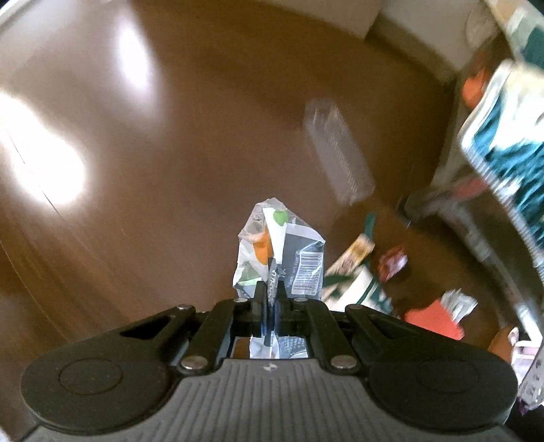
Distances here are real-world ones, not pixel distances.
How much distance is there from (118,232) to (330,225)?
1.018 feet

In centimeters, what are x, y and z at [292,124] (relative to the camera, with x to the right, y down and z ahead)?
(4.0, -16.9, 40.6)

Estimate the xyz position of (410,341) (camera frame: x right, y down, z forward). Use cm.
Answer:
(4.2, 3.5, 6.1)

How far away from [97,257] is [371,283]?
0.401 metres

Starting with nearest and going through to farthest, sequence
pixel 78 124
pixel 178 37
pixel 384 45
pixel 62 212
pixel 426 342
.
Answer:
pixel 426 342 < pixel 62 212 < pixel 78 124 < pixel 178 37 < pixel 384 45

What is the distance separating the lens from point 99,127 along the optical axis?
35.3cm

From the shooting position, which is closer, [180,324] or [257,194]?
[180,324]

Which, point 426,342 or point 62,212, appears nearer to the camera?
point 426,342

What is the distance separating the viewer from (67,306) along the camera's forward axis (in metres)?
0.273

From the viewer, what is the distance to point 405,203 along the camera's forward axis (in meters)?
0.386

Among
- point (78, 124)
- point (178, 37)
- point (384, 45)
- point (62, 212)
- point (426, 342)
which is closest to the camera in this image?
point (426, 342)

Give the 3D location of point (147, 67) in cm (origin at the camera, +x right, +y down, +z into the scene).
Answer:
(-25.0, -32.0, 40.1)

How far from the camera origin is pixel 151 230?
32.6cm

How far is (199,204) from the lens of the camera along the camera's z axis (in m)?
0.347

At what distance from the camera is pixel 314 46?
1.591 ft

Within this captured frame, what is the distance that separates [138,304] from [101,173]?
213mm

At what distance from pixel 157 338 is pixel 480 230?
0.416 m

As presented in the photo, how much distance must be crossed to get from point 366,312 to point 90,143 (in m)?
0.465

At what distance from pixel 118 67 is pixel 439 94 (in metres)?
0.819

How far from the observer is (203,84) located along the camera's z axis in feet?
1.329

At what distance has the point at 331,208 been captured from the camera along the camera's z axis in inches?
14.77

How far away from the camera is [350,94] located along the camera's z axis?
45.4 centimetres

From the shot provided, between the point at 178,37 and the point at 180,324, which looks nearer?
the point at 180,324
